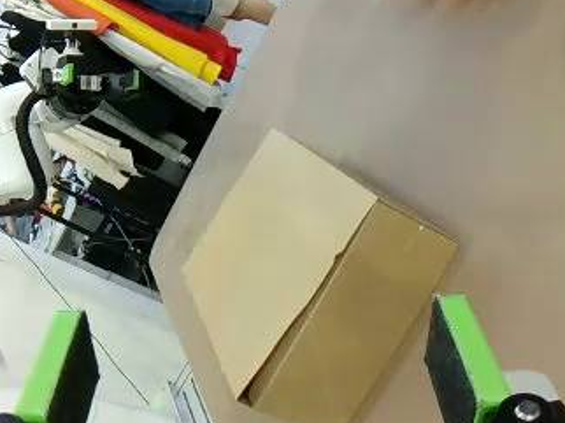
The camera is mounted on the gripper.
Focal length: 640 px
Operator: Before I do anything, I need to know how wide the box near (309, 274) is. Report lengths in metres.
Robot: 0.178 m
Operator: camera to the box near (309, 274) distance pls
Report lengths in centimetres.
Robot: 45.0 cm
